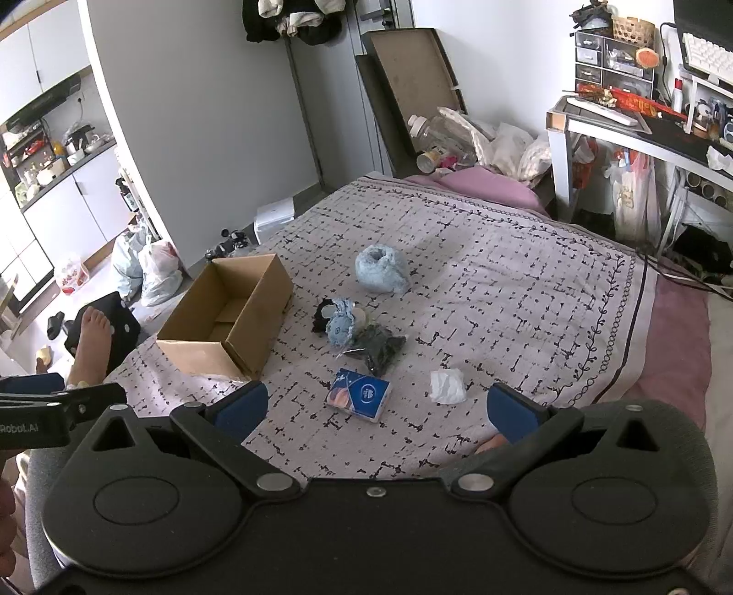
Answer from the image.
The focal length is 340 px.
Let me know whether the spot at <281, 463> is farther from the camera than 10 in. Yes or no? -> yes
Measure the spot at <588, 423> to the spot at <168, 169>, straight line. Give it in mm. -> approx 1600 mm
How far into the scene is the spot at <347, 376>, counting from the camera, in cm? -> 41.9 cm from the camera.
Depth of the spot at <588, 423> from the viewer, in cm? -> Approximately 7.3 cm.
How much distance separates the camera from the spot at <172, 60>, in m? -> The camera is 0.966 m from the spot at <172, 60>.
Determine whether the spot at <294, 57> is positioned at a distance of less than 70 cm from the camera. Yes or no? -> no
